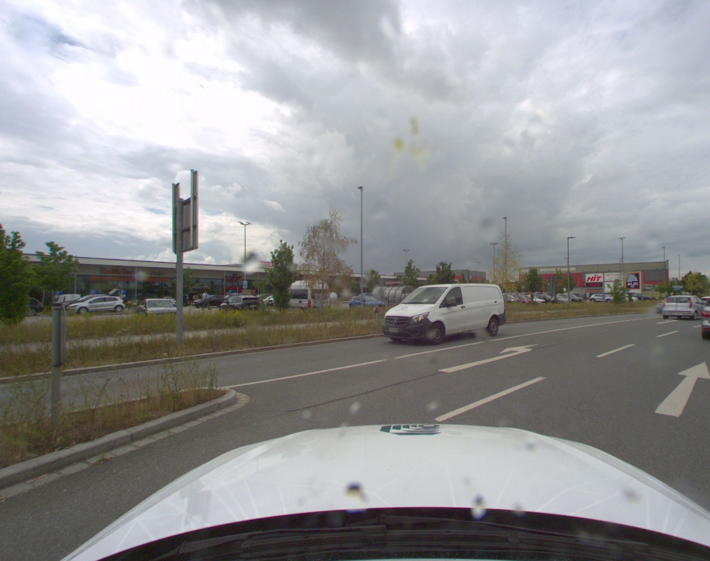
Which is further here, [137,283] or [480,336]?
[137,283]

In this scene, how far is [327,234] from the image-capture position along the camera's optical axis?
2153 centimetres

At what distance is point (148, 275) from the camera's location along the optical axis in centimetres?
6047

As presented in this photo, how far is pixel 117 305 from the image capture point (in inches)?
1416

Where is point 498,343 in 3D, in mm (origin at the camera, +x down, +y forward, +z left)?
(1814, 10016, -4185)

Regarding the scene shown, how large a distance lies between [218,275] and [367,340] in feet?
205

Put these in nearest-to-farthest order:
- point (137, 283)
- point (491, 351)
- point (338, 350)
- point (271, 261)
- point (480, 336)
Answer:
point (491, 351) → point (338, 350) → point (480, 336) → point (271, 261) → point (137, 283)

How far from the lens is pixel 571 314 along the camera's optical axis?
77.3ft

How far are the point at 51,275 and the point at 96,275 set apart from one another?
87.0ft

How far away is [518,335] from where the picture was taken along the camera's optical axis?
1205cm

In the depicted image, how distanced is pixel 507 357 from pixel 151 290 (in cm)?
6891

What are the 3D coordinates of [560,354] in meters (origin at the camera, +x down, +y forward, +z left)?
(1.76, 8.17, -4.97)

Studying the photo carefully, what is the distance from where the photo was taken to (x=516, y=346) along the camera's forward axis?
934 centimetres

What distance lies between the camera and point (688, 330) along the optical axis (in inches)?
503

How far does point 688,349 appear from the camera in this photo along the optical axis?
840 cm

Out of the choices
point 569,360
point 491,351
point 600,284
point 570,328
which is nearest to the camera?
point 569,360

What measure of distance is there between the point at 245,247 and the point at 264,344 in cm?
3896

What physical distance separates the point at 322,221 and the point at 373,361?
51.3ft

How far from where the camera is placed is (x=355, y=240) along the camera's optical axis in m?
21.7

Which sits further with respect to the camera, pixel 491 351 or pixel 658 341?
pixel 658 341

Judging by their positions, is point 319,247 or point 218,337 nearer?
point 218,337

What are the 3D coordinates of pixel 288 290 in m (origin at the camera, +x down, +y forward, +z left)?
(0.70, 26.88, 4.60)

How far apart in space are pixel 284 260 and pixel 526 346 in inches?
754
